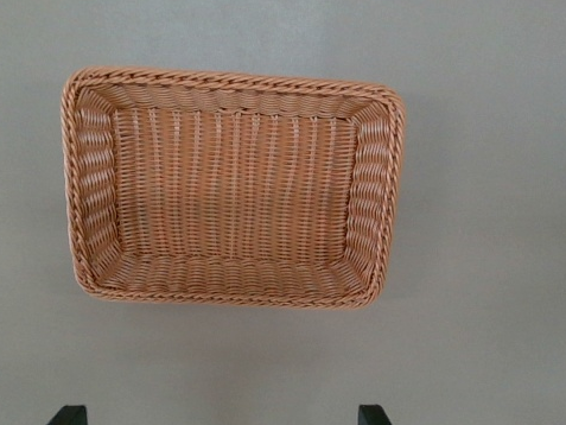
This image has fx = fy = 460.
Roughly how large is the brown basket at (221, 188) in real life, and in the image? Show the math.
Physical size ≈ 33.8 cm
Opposite edges: (67, 181), (395, 194)
Size in the image = √((395 - 67)² + (194 - 181)²) = 328 px
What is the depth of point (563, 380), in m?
0.631
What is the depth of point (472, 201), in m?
0.553
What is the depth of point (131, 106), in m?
0.498
